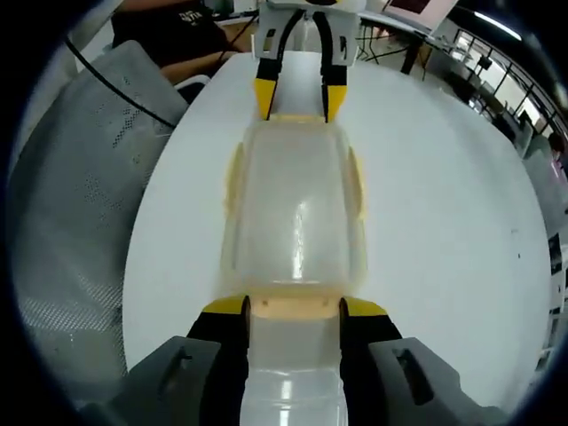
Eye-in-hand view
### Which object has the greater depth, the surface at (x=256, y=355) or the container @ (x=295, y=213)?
Ranking the surface at (x=256, y=355) and the container @ (x=295, y=213) by depth, the farther comes out as the container @ (x=295, y=213).

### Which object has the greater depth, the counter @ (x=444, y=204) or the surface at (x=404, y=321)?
Ranking the counter @ (x=444, y=204) and the surface at (x=404, y=321) by depth, the farther comes out as the counter @ (x=444, y=204).

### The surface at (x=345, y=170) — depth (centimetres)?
The range from the camera to the surface at (x=345, y=170) is 17.2 cm.

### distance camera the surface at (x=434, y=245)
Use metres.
The range from the camera to the surface at (x=434, y=245) is 0.146 m.

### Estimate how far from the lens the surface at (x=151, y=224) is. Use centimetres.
The depth of the surface at (x=151, y=224) is 14.6 cm.

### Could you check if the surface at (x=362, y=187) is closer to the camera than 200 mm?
yes

